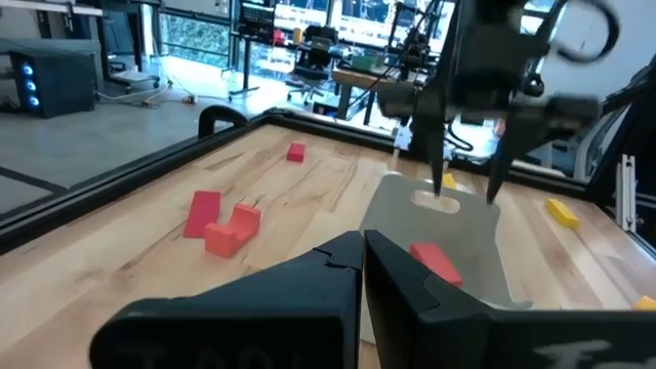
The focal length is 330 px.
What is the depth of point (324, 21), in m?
3.94
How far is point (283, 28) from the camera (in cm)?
403.7
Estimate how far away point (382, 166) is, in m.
0.66
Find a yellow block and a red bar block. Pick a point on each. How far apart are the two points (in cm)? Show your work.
Yellow block: at (561, 213), depth ≈ 56.4 cm
Red bar block: at (227, 237), depth ≈ 33.3 cm
Offset across the image ≈ 49.9 cm
Depth offset = 56.4 - 33.3 = 23.1 cm
Straight-line distance = √(offset across the image² + depth offset²) = √(49.9² + 23.1²) = 55.0 cm
